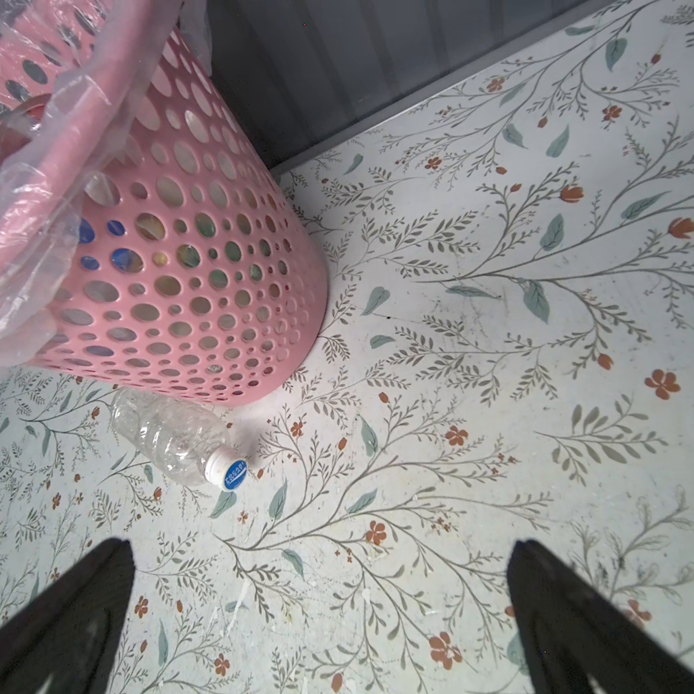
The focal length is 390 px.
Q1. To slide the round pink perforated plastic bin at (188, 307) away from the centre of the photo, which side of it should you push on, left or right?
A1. Right

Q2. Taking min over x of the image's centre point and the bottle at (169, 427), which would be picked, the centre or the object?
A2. The object

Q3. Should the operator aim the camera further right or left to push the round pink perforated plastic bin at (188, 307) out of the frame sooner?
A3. Right

